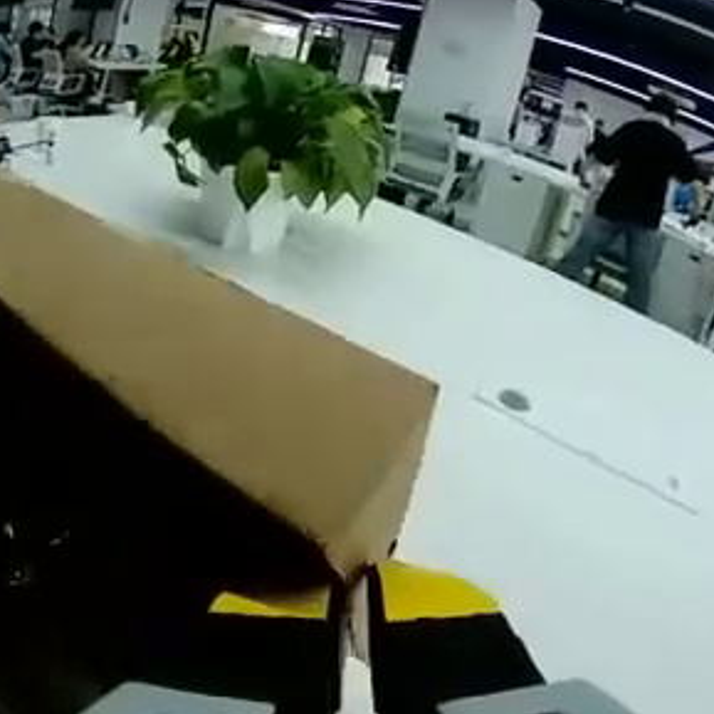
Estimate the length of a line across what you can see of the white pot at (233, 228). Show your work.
True size: about 13.6 cm
Edges: (201, 203), (289, 216)
Apparent size = sqrt((289 - 201)^2 + (216 - 203)^2) = 89 px
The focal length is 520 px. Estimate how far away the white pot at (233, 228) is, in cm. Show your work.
Distance = focal length * true size / apparent size = 520 * 13.6 / 89 = 79.5 cm
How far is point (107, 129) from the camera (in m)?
1.401
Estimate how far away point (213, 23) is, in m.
5.740
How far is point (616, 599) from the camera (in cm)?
33.0
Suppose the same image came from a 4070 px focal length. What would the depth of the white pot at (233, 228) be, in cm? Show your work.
Distance = focal length * true size / apparent size = 4070 * 13.6 / 89 = 621.9 cm
